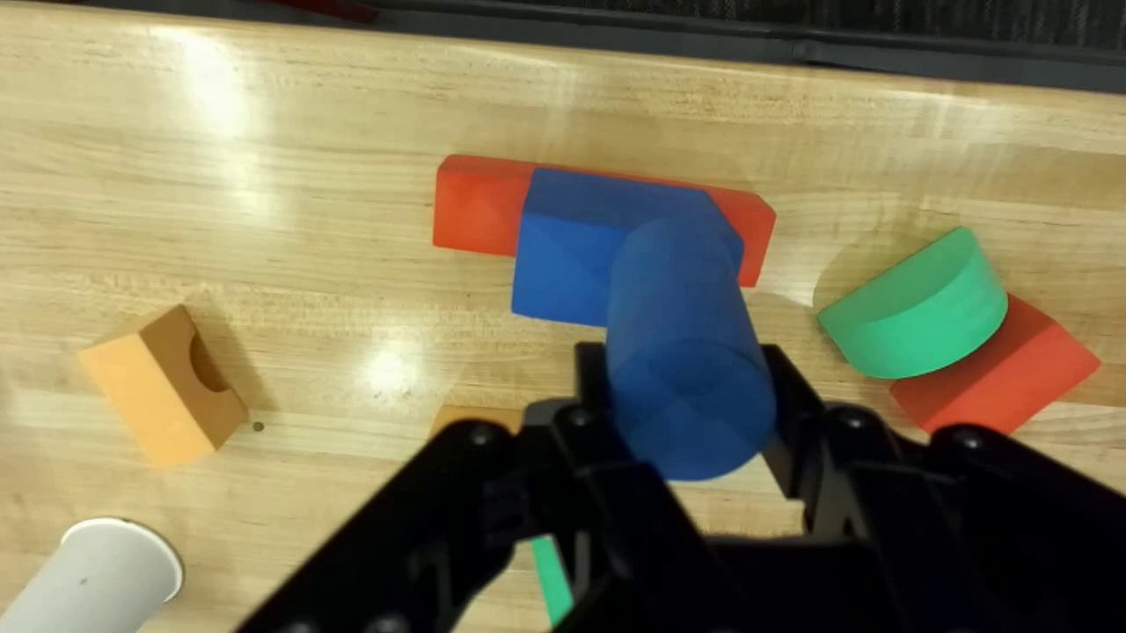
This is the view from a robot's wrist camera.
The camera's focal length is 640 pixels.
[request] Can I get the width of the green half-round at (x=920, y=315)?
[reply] roughly 5.2 cm
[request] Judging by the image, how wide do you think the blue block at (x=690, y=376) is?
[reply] roughly 3.5 cm
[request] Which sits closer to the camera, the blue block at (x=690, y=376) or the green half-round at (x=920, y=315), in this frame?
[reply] the blue block
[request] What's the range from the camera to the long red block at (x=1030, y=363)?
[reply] roughly 30.0 cm
